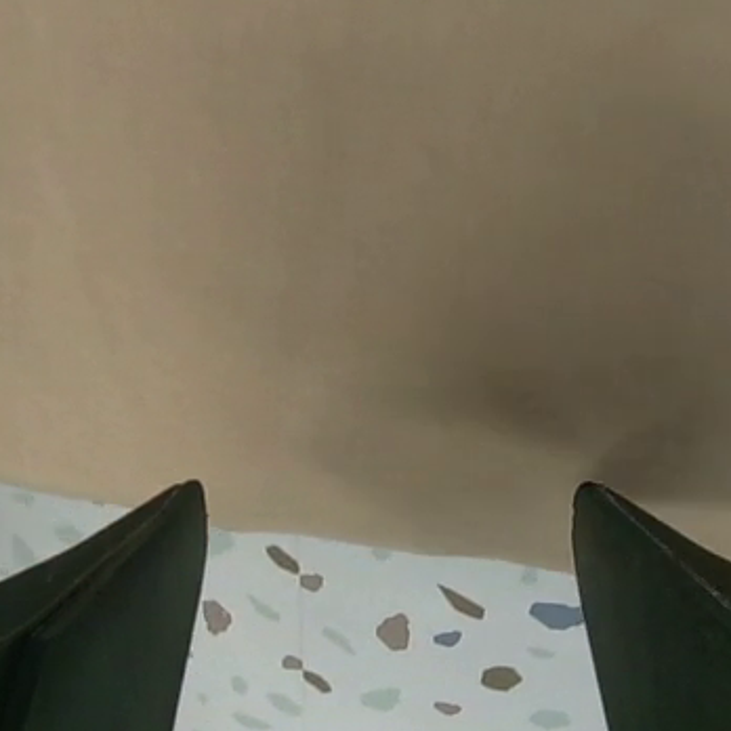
(1) In a straight line, how far is the tan cloth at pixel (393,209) from the fingertips, in centimeters? A rough figure will do.
Solution: 6 cm from the fingertips.
